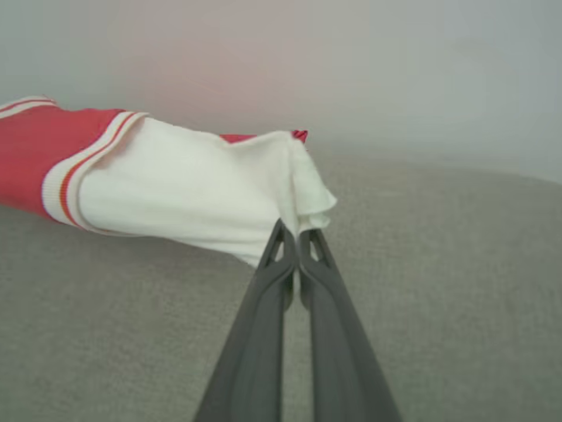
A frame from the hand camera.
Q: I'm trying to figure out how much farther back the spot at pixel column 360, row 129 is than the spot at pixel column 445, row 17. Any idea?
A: Approx. 138 mm
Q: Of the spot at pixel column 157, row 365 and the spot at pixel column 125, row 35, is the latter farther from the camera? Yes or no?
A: Yes
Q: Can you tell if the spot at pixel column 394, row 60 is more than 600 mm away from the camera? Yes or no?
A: No
